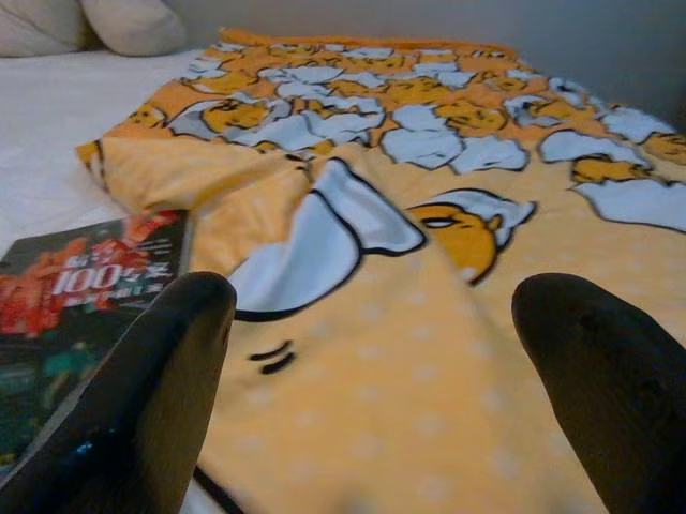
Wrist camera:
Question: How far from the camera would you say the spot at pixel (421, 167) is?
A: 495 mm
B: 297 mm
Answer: A

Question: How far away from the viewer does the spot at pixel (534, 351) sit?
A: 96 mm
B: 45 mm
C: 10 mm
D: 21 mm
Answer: A

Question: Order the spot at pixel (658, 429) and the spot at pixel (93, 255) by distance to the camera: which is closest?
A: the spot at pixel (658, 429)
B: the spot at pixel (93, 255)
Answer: A

